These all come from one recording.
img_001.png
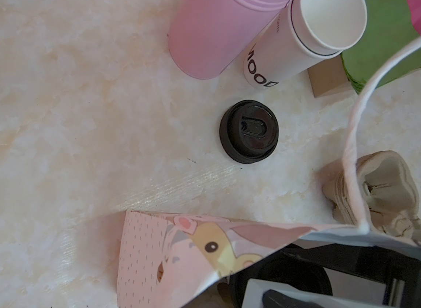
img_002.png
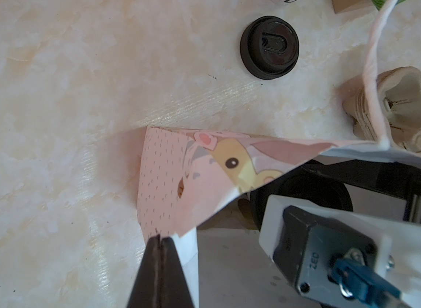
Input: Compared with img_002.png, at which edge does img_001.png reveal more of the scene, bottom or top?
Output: top
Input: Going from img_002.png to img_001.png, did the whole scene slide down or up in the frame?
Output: down
